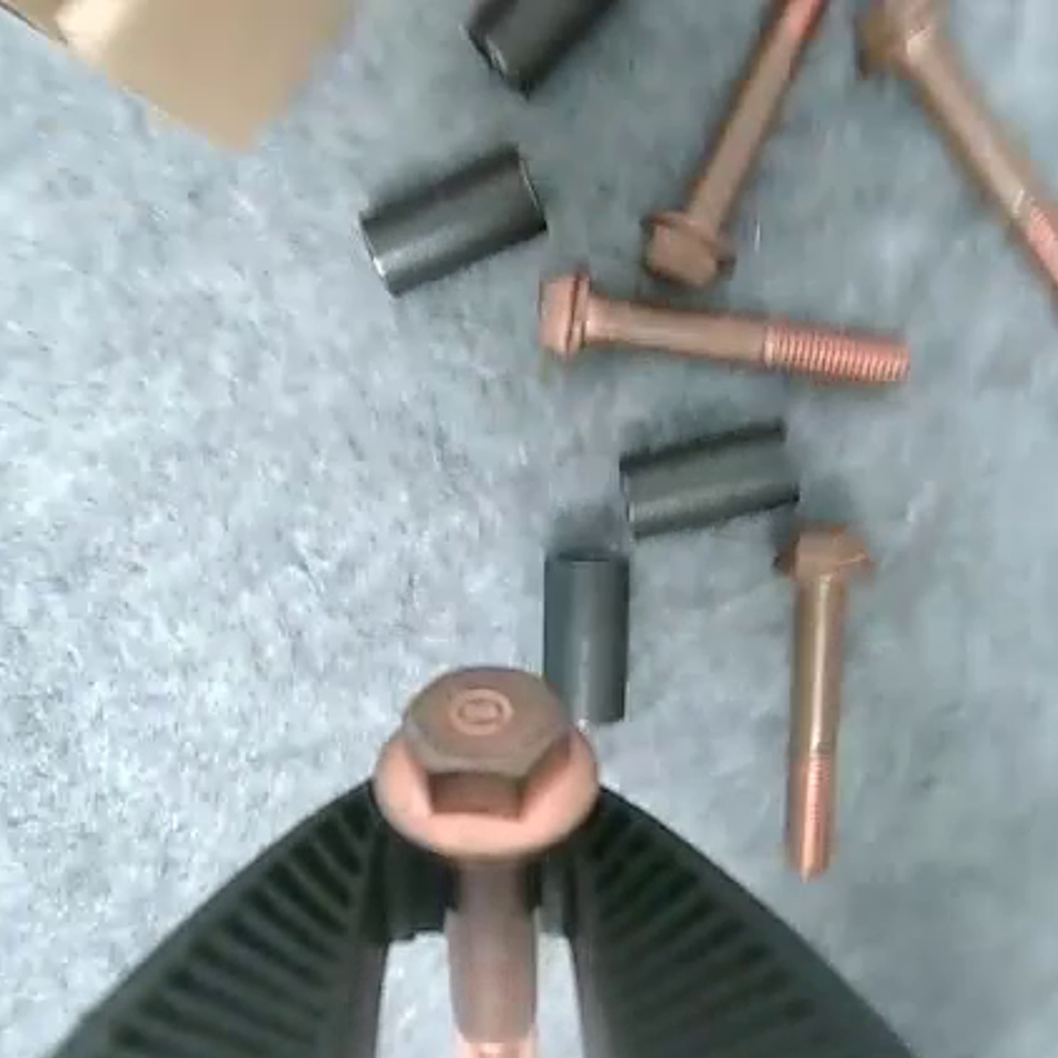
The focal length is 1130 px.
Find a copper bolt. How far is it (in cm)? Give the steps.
Location: (575, 314)
Edges: (541, 310), (898, 342)
Apparent span = sqrt((898 - 541)^2 + (342 - 310)^2) = 358 px
Real span ≈ 7.1 cm
Depth = focal length * real span / apparent span = 1130 * 7.1 / 358 = 22.4 cm
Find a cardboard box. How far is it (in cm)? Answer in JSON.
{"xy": [216, 63], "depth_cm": 20.1}
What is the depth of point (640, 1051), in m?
0.09
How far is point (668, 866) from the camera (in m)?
0.11
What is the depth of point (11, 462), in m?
0.25
